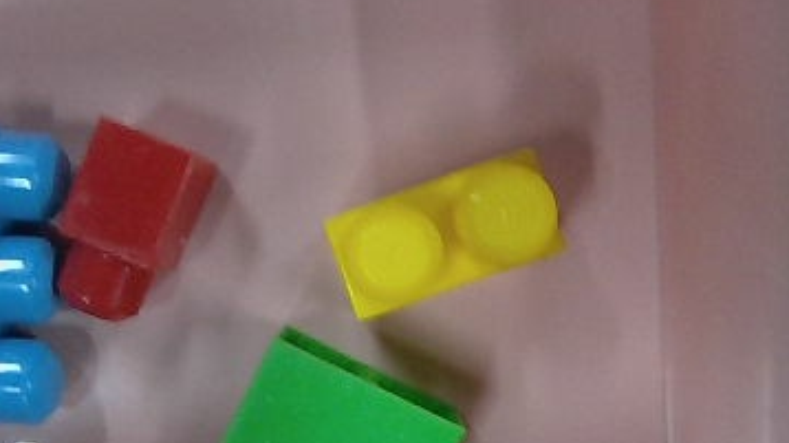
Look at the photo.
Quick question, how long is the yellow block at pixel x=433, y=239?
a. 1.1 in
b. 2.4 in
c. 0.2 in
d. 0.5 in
b
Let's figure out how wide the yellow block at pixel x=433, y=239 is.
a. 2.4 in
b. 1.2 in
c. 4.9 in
b
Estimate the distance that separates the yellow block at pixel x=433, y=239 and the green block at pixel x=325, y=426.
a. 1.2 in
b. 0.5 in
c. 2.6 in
c
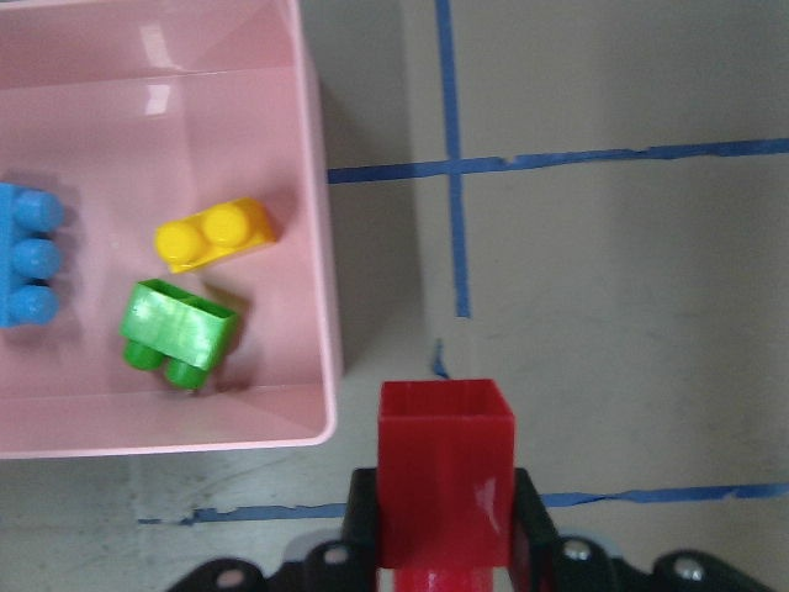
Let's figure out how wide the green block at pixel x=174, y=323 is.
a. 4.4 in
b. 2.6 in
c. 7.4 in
b
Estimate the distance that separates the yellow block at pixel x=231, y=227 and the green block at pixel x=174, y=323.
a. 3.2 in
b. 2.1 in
a
